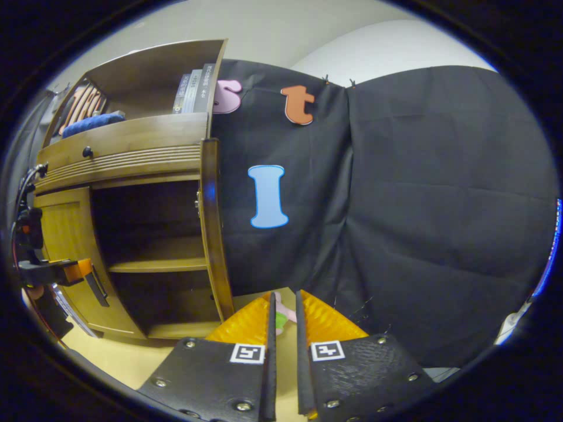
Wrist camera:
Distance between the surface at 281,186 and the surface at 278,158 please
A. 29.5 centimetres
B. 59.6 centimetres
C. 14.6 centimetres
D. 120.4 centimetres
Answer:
C
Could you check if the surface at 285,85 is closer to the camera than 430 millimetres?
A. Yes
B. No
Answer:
B
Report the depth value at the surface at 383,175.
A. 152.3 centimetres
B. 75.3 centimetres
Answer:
B
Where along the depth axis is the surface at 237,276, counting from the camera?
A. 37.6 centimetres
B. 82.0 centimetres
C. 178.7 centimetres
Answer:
B
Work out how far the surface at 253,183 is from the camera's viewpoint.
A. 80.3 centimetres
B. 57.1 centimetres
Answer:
A
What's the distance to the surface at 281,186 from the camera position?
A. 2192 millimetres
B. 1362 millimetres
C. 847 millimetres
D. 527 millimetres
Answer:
C
